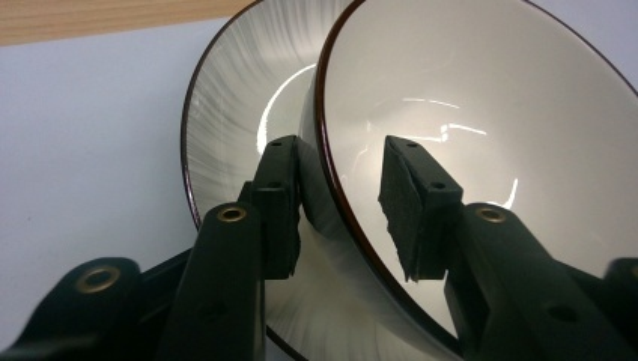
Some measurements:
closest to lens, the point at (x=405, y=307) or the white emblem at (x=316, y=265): Not found
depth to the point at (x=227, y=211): 0.070 meters
